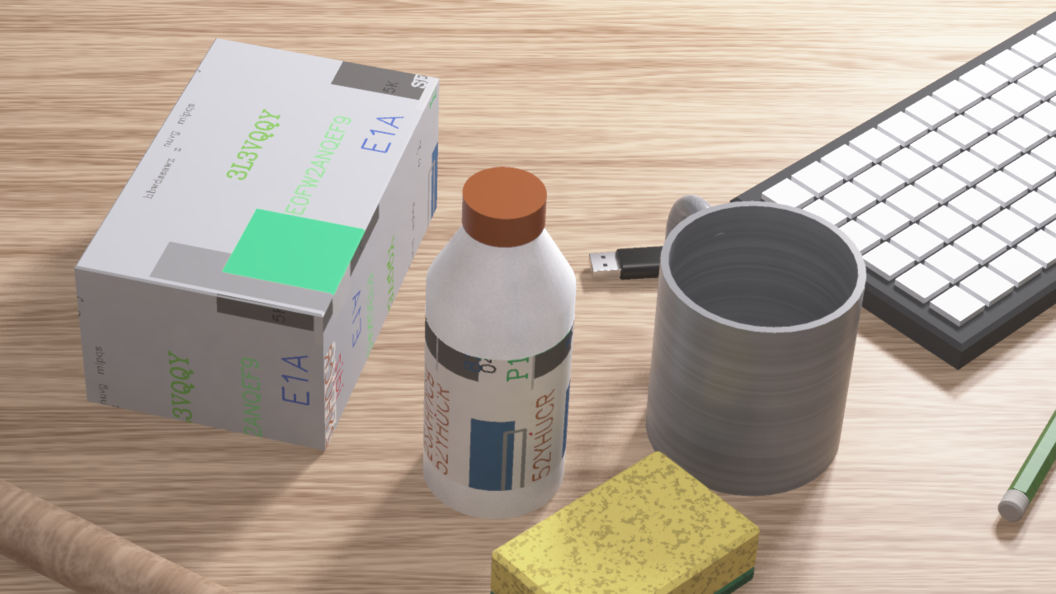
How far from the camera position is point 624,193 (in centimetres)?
113.7

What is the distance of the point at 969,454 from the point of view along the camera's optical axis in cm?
101.8

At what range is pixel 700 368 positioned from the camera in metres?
0.96

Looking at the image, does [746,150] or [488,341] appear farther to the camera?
[746,150]

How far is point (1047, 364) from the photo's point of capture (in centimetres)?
106.1

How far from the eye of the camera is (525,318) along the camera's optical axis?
92.0 centimetres

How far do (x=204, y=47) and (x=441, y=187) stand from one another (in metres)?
0.15

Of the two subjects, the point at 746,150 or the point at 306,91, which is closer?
the point at 306,91

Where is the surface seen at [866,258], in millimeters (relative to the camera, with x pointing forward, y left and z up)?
(1082, -142, 16)

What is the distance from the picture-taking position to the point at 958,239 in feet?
3.59

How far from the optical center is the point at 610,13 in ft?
4.08

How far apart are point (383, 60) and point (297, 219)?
22.1cm

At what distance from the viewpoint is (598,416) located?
3.369 feet

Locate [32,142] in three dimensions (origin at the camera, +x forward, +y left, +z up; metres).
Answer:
(1.149, 0.221, 0.069)

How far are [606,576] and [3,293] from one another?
0.998 feet

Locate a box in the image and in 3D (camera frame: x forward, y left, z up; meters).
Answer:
[261, 243], at (0.991, 0.103, 0.020)

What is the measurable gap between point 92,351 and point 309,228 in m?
0.10

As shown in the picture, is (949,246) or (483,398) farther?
(949,246)
